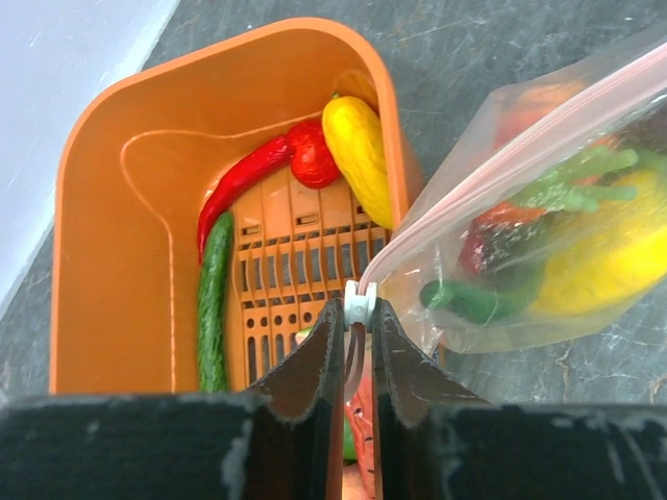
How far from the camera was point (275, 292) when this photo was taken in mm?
440

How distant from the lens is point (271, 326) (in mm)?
439

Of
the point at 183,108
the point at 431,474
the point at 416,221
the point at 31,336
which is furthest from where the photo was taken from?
the point at 31,336

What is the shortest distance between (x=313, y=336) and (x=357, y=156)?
25.5 centimetres

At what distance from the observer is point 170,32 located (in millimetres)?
579

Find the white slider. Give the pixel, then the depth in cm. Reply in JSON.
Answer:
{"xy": [360, 300], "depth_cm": 13.2}

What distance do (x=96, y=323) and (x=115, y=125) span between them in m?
0.159

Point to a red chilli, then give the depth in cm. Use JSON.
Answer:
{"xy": [240, 188], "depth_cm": 44.6}

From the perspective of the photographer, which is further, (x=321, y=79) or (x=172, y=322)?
(x=172, y=322)

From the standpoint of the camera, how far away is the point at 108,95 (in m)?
0.350

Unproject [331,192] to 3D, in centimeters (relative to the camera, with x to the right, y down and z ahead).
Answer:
(-0.1, -5.4, 42.6)

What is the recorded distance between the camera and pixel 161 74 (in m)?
0.331

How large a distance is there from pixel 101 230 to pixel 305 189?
17.9 cm

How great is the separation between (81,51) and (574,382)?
639mm

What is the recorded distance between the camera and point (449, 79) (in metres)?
0.415

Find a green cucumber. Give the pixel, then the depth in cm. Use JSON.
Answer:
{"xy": [212, 302], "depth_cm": 43.7}

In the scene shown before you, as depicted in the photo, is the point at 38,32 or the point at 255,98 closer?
the point at 255,98

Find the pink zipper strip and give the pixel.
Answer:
(562,129)

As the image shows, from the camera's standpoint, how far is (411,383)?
79 millimetres

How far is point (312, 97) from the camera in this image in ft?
1.210

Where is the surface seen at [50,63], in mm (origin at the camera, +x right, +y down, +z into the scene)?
(-328, -217, 544)
